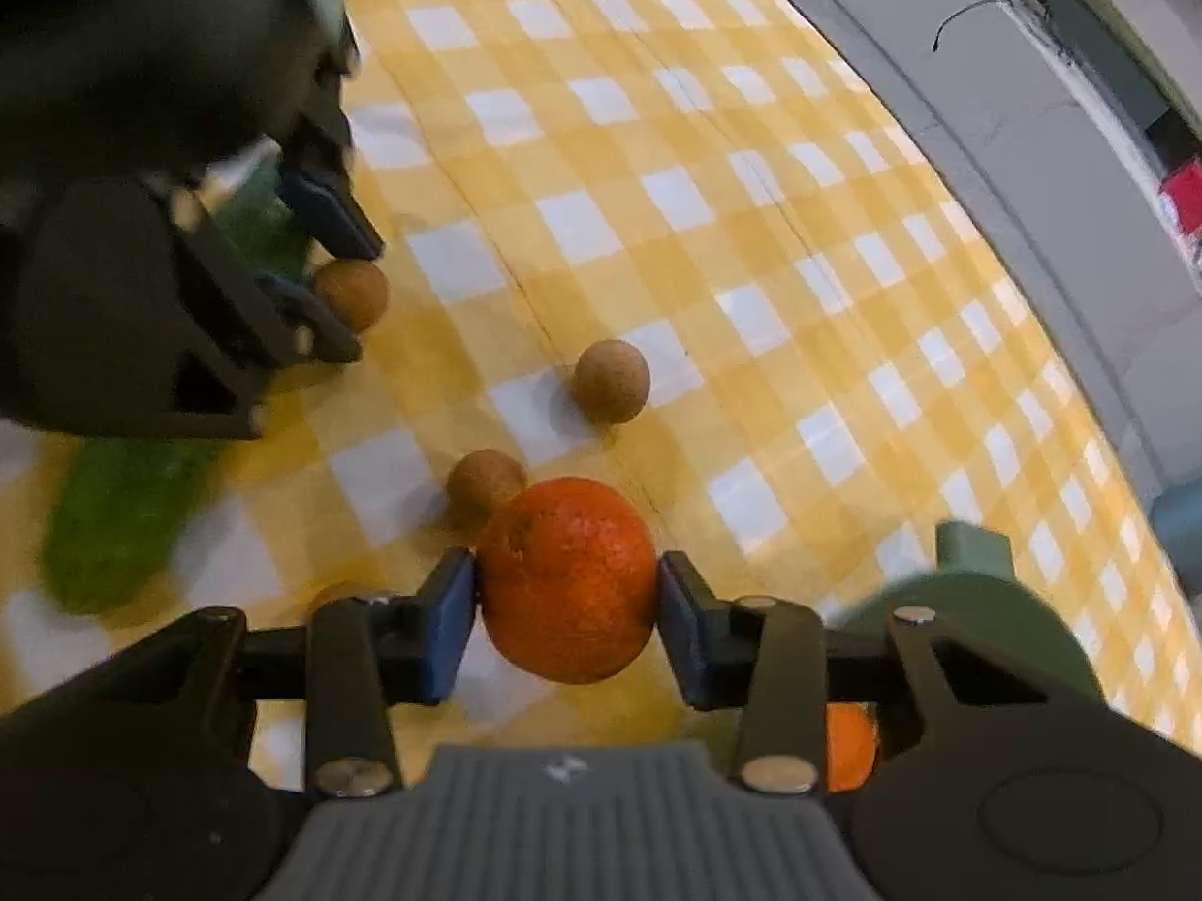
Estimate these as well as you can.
Across the image, toward the small brown fruit @ 608,384, which way does the green cucumber @ 129,497 need to go? Left or right?
A. left B. right
Answer: B.
Given a 0.45 inches finger opening, is the small brown fruit @ 608,384 too wide?
A. Yes B. No
Answer: A.
Could you check if the green cucumber @ 129,497 is to the left or right of the yellow checked cloth @ 603,134 in this image?
A. right B. left
Answer: B.
Starting from the small brown fruit @ 608,384, which way in the image do you go to reach the yellow checked cloth @ 603,134: up or down?
A. down B. up
Answer: B.
would the small brown fruit @ 608,384 travel farther from the camera or closer to it on its way to the green cucumber @ 129,497?
A. closer B. farther
Answer: A.
